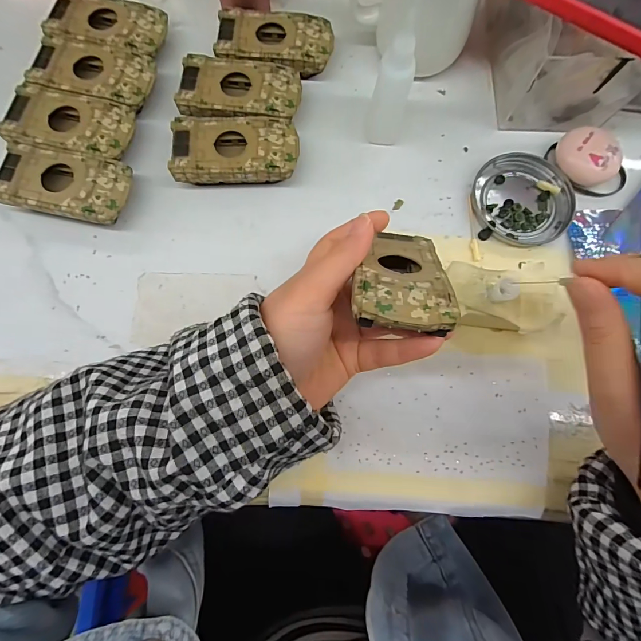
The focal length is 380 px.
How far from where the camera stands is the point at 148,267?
0.29m

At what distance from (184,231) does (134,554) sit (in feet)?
0.72

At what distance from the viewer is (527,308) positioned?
0.830 feet

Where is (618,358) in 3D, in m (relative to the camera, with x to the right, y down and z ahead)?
(0.136, 0.017, 0.174)

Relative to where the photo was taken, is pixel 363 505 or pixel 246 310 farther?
pixel 363 505

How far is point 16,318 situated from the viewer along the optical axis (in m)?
0.28

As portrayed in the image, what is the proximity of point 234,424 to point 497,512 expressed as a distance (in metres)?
0.20

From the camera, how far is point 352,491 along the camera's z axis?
0.26m

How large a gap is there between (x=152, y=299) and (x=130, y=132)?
136 millimetres

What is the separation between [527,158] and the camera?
31.3 cm

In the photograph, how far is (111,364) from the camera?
8.83 inches

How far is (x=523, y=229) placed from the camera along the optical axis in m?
0.30

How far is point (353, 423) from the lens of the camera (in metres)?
0.27

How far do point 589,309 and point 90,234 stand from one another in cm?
33.3

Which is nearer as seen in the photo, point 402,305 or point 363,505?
point 402,305

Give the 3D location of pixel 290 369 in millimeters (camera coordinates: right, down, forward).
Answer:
(-15, 24, 187)

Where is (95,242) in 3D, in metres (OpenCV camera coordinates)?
(-0.176, -0.061, 0.293)

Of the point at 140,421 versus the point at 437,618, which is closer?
the point at 140,421

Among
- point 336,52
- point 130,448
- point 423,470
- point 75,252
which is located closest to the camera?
point 130,448

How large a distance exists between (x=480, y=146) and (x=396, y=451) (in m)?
0.26

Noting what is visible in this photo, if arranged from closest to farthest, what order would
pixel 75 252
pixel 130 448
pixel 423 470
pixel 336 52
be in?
pixel 130 448, pixel 423 470, pixel 75 252, pixel 336 52

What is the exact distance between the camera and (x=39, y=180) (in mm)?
278
